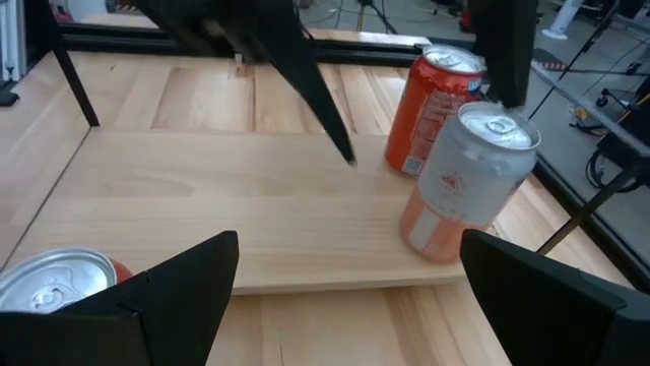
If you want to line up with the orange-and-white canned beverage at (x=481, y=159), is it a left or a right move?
right
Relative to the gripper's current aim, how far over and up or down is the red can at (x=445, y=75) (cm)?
right: 9; up: 4
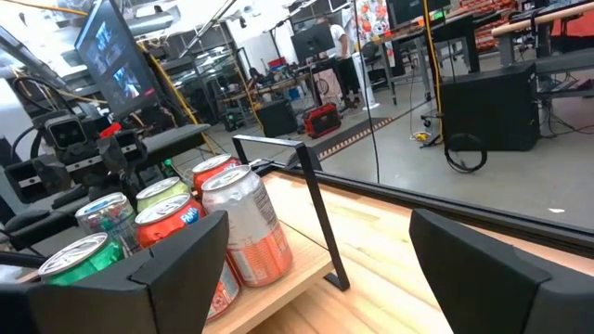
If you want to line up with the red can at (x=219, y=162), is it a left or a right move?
left
